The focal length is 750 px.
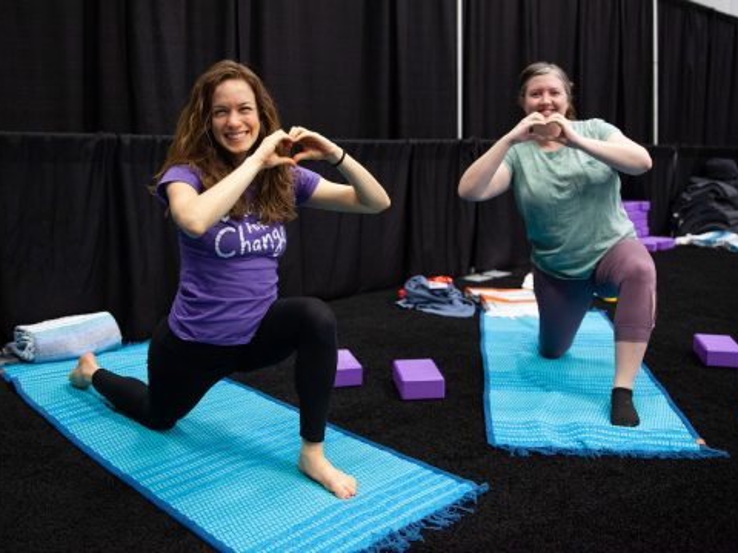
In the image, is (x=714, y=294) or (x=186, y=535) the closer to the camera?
(x=186, y=535)

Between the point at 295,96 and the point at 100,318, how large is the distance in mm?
1529

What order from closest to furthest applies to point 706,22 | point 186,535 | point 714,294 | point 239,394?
point 186,535, point 239,394, point 714,294, point 706,22

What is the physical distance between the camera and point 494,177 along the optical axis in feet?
8.26

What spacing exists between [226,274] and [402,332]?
5.35 feet

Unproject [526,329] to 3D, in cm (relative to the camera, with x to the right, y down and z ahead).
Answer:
(70, 23, 329)

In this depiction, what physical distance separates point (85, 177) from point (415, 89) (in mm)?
2115

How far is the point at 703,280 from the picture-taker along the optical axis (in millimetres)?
4610

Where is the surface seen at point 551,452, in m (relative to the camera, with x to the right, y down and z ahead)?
(0.49, 0.48, 2.02)

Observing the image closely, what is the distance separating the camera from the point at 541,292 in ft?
8.68

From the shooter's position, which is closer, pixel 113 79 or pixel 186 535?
pixel 186 535

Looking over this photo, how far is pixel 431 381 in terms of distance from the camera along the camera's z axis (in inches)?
96.9

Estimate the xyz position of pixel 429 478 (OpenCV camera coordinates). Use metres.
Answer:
(0.15, 0.50, 1.85)

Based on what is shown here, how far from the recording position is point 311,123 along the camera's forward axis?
3.91 metres

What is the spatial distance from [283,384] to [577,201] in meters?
1.19

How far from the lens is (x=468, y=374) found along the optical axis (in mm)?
2760

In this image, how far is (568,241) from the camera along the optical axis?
8.18 ft

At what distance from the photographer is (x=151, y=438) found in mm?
2126

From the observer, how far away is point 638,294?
89.4 inches

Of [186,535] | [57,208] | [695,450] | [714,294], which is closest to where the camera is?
[186,535]

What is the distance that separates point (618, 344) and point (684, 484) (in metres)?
0.58

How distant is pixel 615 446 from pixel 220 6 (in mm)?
2635
